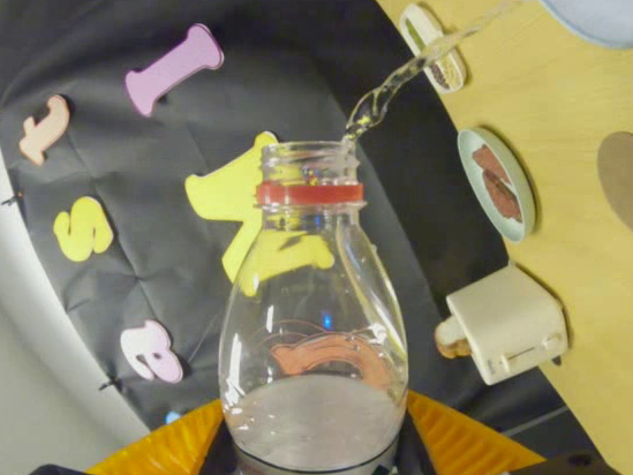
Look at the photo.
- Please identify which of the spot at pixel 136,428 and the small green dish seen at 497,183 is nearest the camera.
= small green dish seen at 497,183
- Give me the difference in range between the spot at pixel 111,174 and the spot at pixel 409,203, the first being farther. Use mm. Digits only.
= 176
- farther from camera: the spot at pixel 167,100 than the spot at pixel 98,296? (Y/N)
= N
